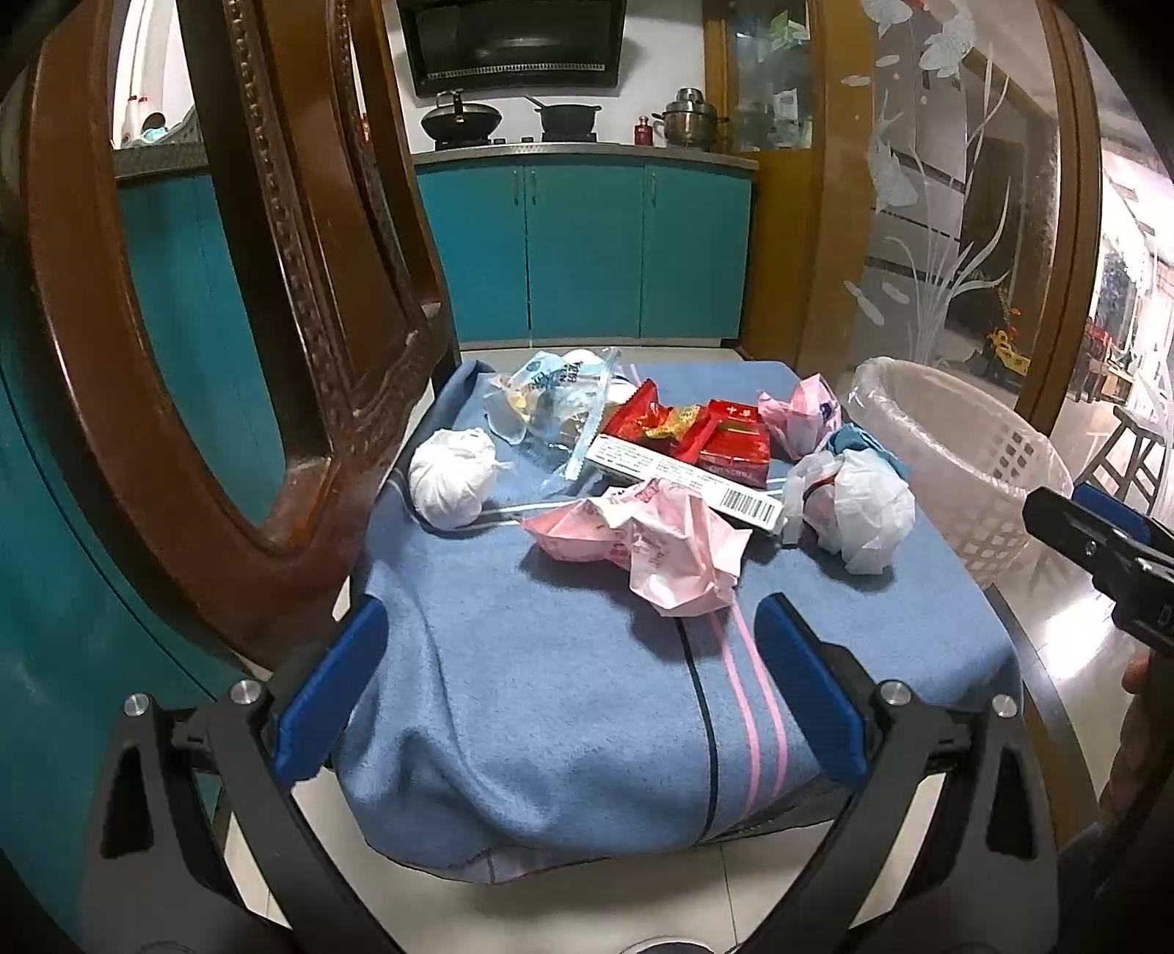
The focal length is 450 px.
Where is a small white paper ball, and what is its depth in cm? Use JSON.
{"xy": [452, 478], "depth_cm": 27.3}
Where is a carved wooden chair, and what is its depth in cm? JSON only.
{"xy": [267, 263], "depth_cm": 15.2}
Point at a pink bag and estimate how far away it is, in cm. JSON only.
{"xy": [800, 415], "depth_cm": 31.5}
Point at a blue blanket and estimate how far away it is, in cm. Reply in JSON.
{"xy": [573, 690], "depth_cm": 19.7}
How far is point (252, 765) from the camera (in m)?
0.045
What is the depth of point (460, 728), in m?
0.181
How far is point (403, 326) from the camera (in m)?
0.314
